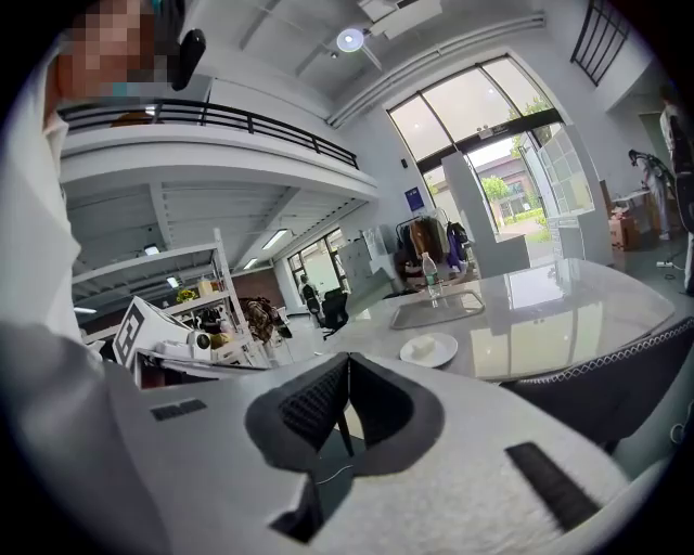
**Question:** From where this photo was taken, how far away is the plate near (428, 350)? [cm]
**Answer:** 38 cm.

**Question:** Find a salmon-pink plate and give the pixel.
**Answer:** I don't see the salmon-pink plate anywhere in the frame.

**Question:** Is distance camera to point (364, 256) smaller than 600 cm? Yes or no?
**Answer:** Yes.

